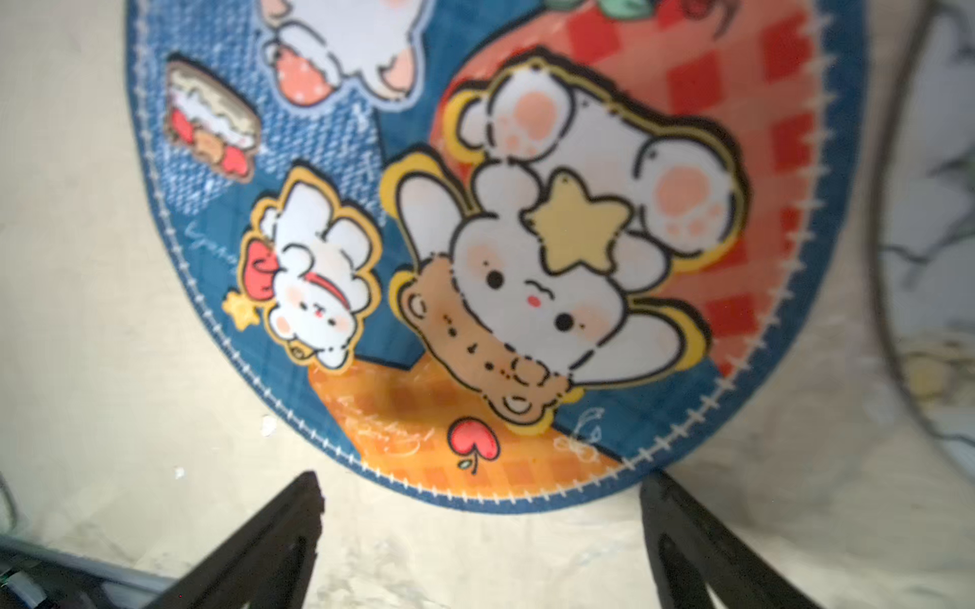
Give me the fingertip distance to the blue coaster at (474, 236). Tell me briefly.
Around 3 inches to the blue coaster at (474, 236).
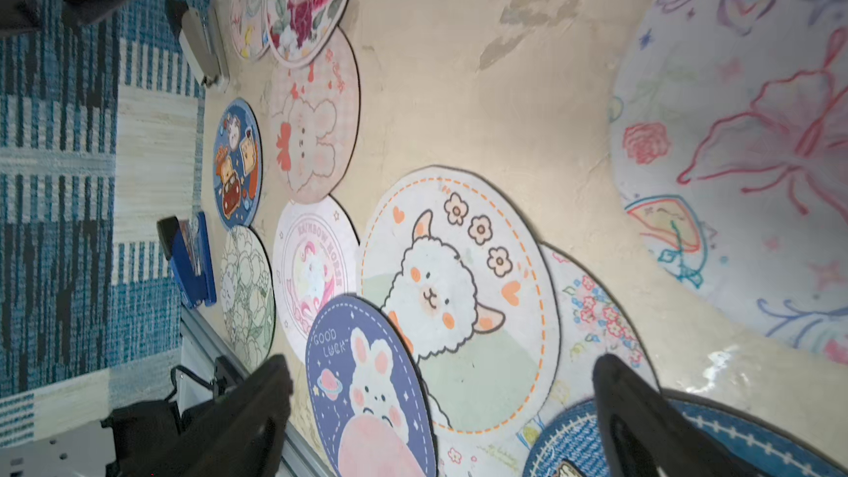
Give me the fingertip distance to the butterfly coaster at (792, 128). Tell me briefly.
Around 6 inches to the butterfly coaster at (792, 128).
